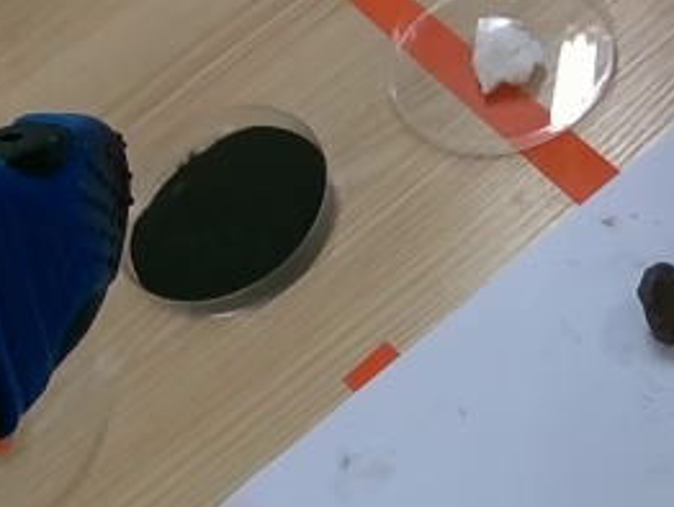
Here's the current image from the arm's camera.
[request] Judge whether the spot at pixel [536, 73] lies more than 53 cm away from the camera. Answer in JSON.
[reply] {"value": false}
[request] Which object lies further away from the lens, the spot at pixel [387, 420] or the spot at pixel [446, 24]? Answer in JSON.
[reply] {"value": "spot at pixel [446, 24]"}
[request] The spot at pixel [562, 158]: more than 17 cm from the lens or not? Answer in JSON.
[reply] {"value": true}
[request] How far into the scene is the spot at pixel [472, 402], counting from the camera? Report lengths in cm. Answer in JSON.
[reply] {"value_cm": 33.4}
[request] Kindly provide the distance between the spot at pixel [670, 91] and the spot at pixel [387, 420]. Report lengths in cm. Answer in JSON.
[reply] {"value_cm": 16.1}
